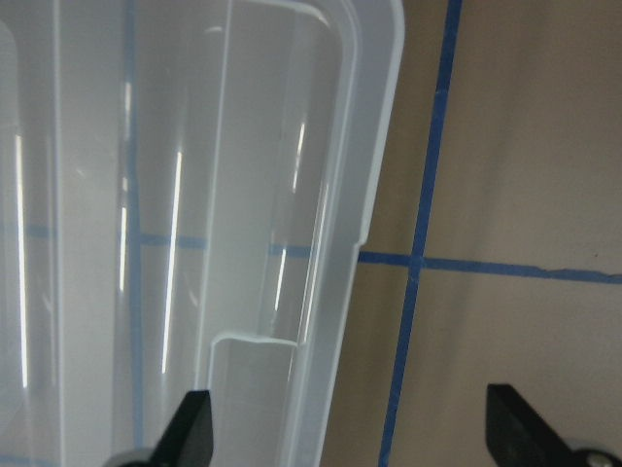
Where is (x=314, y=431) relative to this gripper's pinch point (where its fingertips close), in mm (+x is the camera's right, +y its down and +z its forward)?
(-12, 30, 41)

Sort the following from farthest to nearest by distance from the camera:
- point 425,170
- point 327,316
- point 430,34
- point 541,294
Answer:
point 541,294 > point 425,170 > point 430,34 > point 327,316

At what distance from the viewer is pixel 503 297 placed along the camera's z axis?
387mm

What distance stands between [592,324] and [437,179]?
0.19 meters

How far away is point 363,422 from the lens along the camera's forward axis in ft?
1.39

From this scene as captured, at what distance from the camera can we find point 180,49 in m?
0.33

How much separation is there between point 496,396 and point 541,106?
27.7cm

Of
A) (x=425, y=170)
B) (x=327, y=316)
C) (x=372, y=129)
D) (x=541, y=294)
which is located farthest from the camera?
(x=541, y=294)

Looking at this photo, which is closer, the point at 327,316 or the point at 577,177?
the point at 327,316

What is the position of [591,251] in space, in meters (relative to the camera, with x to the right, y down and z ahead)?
(0.230, 0.018, 0.375)

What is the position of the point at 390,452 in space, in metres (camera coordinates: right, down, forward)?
(0.071, 0.214, 0.432)

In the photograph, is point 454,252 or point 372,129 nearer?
point 372,129

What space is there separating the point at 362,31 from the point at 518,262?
277 millimetres

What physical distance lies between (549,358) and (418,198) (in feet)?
0.63

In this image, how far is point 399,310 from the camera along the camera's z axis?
15.38 inches

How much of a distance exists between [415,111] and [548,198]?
13.1 cm

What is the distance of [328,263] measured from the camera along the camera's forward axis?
0.596ft

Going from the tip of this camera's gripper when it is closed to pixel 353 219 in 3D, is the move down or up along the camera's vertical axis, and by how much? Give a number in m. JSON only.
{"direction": "up", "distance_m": 0.064}

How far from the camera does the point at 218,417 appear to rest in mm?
415

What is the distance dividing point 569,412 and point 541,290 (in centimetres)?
13.0

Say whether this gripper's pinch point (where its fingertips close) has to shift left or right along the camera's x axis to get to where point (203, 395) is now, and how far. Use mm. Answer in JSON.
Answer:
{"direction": "left", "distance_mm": 46}

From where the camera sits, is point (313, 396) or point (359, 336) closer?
point (313, 396)

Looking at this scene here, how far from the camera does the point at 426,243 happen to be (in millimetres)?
374

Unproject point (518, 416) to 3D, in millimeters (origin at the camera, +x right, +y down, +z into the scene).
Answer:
(56, 52, 124)

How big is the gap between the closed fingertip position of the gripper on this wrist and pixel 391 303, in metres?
0.23

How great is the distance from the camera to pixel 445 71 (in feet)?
1.11

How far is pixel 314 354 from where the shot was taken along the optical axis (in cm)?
19.3
